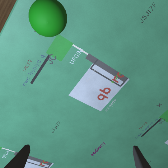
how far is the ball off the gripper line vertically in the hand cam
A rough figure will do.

Up: 85 millimeters

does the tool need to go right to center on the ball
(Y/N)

N

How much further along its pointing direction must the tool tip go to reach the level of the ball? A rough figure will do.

99 millimeters

